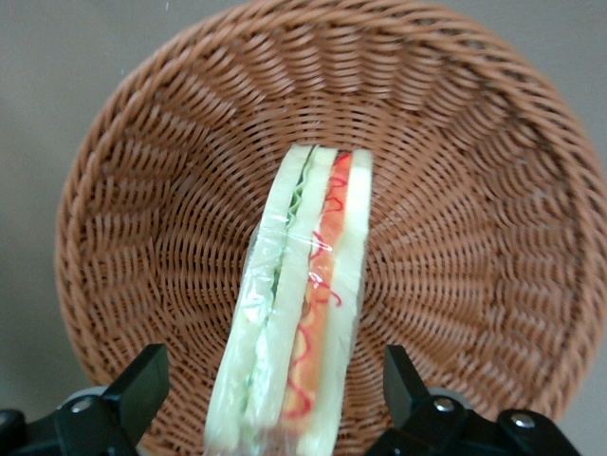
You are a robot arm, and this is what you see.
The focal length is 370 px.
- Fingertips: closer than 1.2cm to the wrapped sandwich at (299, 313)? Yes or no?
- No.
